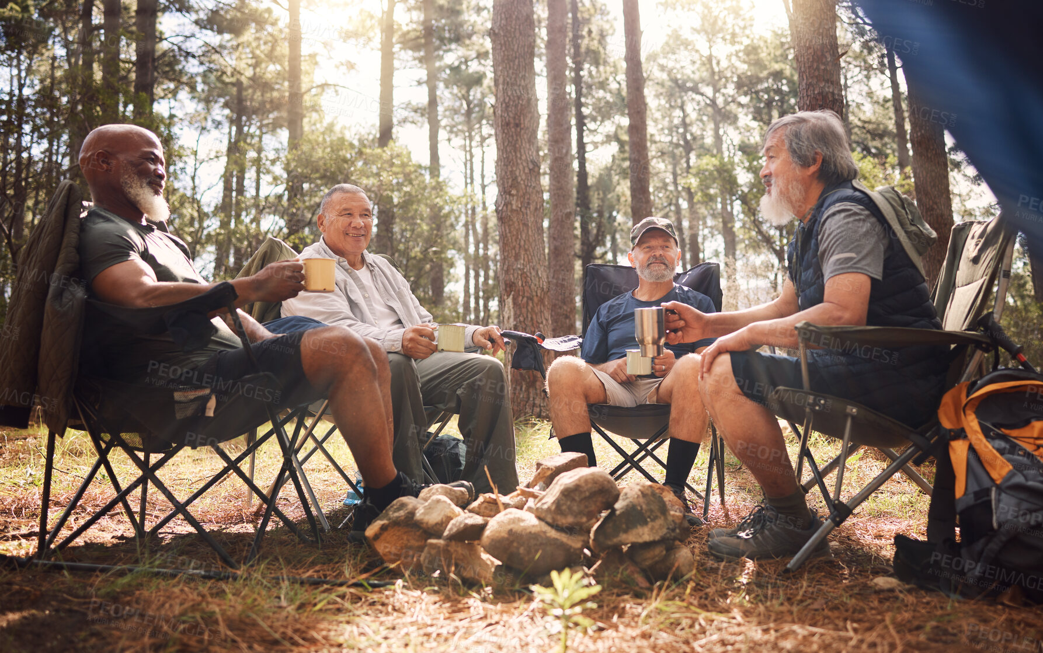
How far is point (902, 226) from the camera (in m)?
1.98
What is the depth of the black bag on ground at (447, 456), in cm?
278.3
